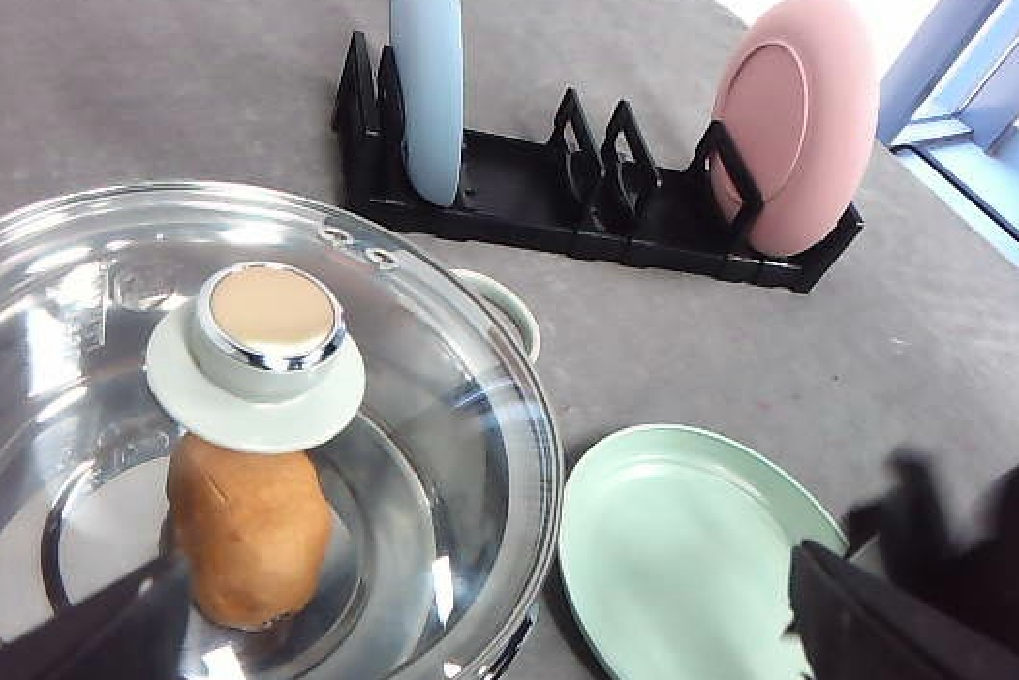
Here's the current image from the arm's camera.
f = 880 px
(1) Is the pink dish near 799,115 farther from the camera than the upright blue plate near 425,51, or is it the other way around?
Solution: the pink dish
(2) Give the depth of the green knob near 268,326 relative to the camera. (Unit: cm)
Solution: approx. 27.7 centimetres
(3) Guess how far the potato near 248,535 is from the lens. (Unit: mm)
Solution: approx. 333 millimetres
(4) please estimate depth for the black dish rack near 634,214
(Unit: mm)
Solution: approx. 683 millimetres
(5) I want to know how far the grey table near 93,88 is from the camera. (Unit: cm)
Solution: approx. 62.7 centimetres
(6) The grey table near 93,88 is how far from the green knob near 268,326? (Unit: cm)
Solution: approx. 44.9 centimetres
